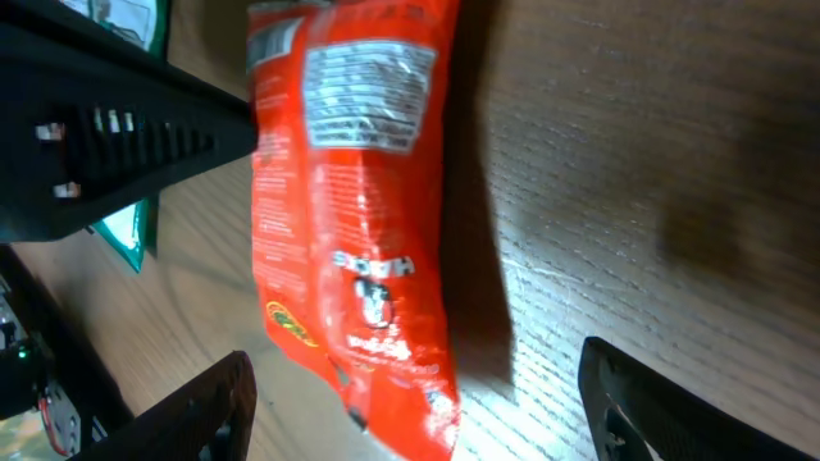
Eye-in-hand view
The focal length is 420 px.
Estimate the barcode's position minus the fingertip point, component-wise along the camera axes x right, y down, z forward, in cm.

-4.6, -10.0, 4.8

